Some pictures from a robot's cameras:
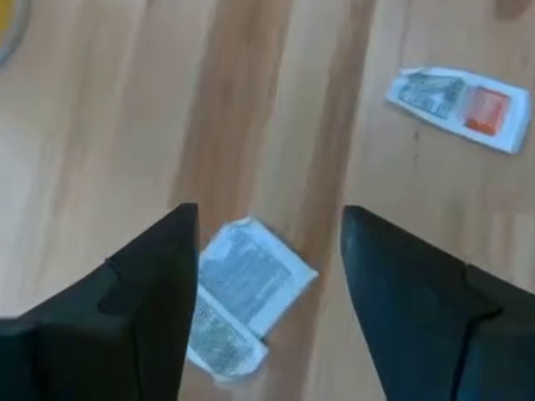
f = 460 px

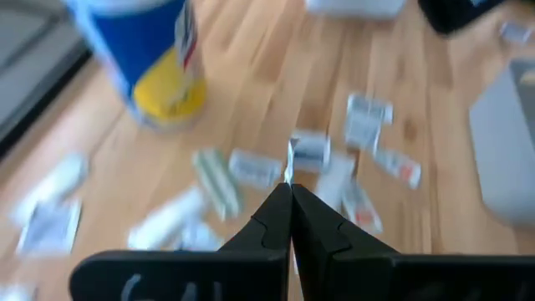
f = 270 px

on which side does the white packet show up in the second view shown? right
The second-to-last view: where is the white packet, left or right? right
